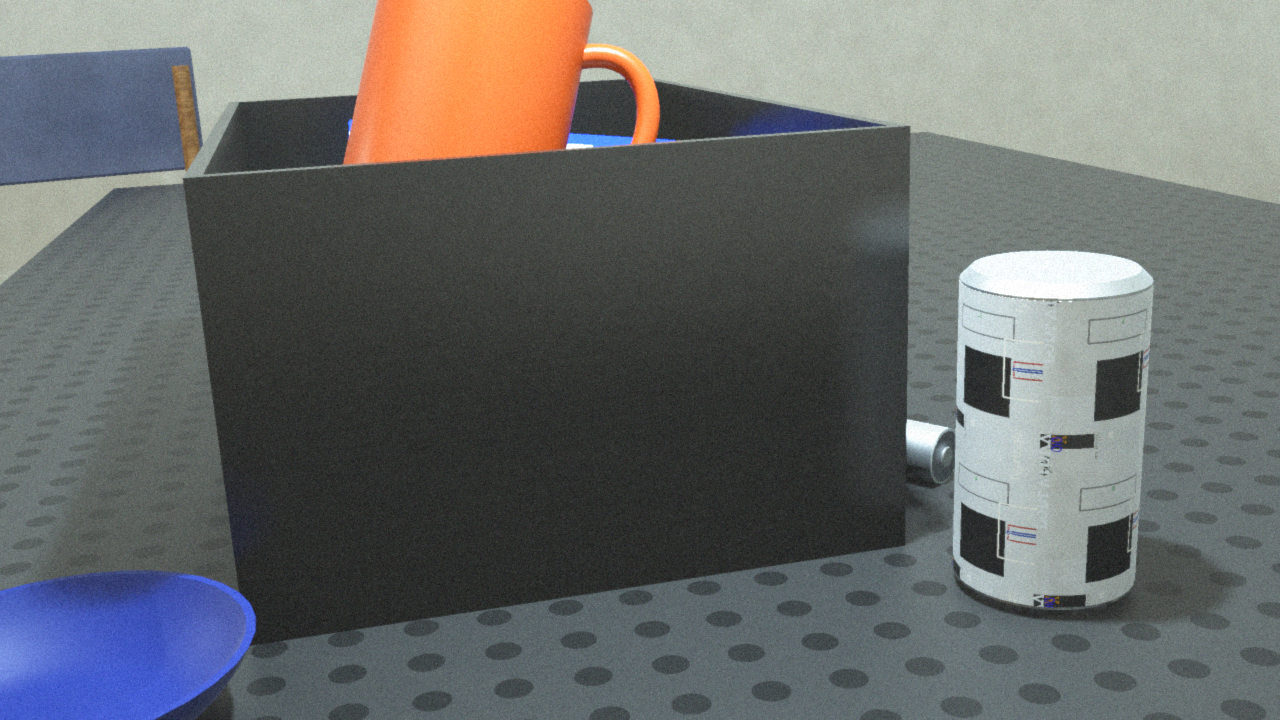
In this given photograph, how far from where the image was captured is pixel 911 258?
3.590ft

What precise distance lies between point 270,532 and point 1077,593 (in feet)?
0.94

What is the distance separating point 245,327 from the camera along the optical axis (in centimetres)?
44.7

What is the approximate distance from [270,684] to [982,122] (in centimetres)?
413.4

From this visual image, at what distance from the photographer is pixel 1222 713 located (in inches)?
15.96

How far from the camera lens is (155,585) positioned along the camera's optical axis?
46.8cm

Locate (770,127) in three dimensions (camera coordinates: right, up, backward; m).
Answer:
(0.062, 0.110, -0.619)

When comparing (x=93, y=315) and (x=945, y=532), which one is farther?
(x=93, y=315)

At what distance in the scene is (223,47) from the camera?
10.728ft

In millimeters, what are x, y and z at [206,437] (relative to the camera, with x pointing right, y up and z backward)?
(-236, -42, -713)

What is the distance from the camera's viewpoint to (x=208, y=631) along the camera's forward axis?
1.477 feet

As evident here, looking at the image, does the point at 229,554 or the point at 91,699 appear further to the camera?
the point at 229,554

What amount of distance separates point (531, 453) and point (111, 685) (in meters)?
0.16

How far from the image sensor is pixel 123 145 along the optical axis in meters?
2.18

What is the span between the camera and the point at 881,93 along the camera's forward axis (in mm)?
4102

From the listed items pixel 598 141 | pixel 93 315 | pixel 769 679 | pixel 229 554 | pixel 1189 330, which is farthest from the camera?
pixel 93 315

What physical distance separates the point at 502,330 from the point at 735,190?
0.325 ft
